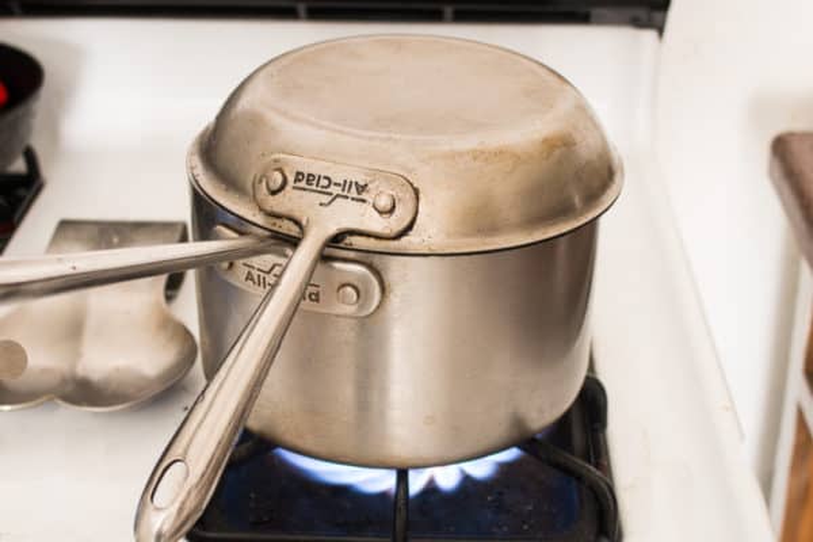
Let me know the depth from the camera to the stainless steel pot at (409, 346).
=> 746 mm
